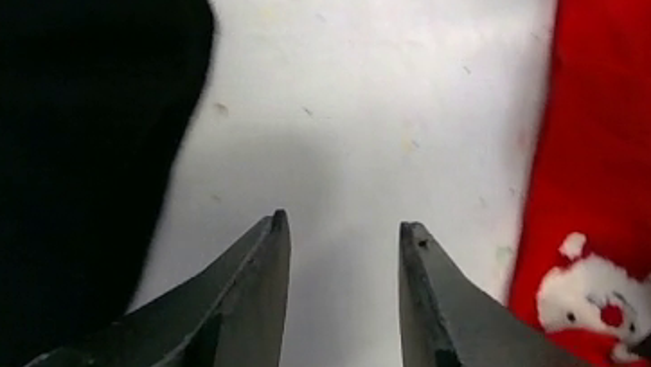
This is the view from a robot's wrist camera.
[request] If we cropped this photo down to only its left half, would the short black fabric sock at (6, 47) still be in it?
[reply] yes
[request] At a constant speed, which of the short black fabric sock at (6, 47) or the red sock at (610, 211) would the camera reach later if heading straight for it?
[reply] the red sock
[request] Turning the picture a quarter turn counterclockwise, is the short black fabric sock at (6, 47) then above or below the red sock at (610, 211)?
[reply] below
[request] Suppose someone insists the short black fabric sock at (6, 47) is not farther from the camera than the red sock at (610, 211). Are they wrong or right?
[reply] right
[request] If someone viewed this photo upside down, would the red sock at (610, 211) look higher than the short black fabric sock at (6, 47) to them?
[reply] yes
